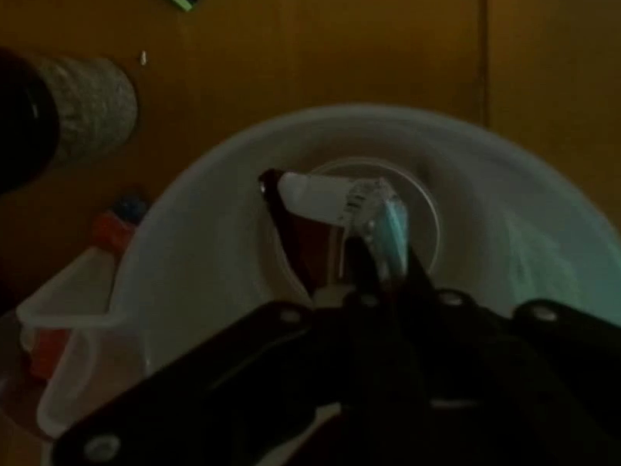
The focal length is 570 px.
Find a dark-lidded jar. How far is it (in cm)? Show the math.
Position in the image: (5, 113)
Edges: (4, 192), (19, 53)
Size in pixels = √((19 - 4)² + (192 - 53)²) = 140 px
True size ≈ 4.1 cm
Depth = focal length · true size / size in pixels = 570 · 4.1 / 140 = 16.7 cm
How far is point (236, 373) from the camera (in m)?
0.101
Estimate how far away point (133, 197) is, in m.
0.252
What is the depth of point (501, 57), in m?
0.227
